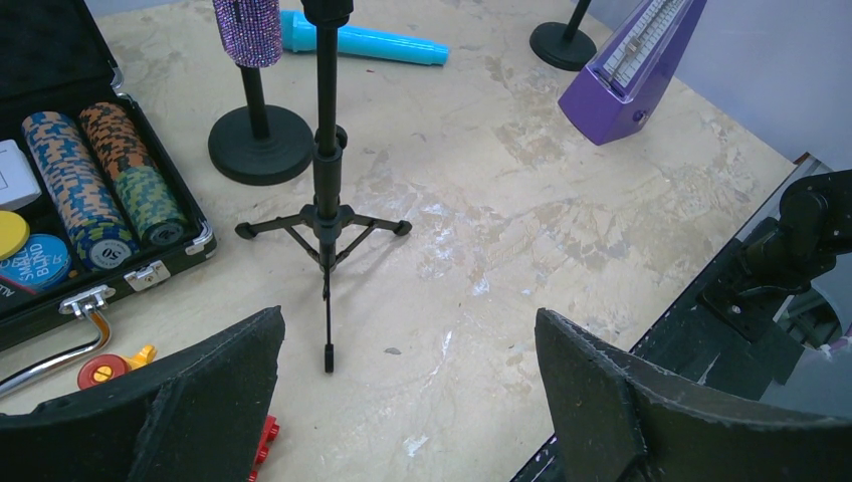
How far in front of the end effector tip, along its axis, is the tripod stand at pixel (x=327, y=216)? 0.151 meters
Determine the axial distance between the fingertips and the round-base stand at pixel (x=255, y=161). 0.281 meters
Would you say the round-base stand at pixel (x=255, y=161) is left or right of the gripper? left
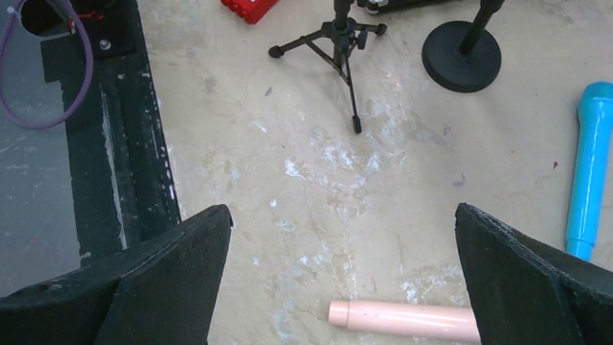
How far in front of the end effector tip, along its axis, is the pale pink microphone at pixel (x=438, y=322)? 0.087 meters
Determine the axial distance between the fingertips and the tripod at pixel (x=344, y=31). 0.342 meters
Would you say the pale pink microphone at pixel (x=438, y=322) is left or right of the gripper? right
